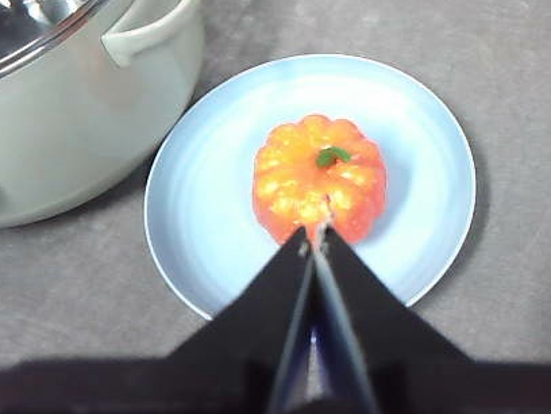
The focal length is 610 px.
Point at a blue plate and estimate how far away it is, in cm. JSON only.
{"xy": [201, 207], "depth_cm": 38.7}
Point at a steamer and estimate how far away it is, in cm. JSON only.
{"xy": [34, 119], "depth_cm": 31.7}
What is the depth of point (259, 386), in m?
0.067
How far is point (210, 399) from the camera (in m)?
0.053
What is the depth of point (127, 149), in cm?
37.3
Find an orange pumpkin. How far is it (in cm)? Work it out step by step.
Position in the image: (318, 176)
Edge pixels: (253, 179), (386, 179)
Span in the image = 386 - 253 = 133 px
Actual span ≈ 7.4 cm
Depth = focal length * actual span / span in the image = 610 * 7.4 / 133 = 33.9 cm
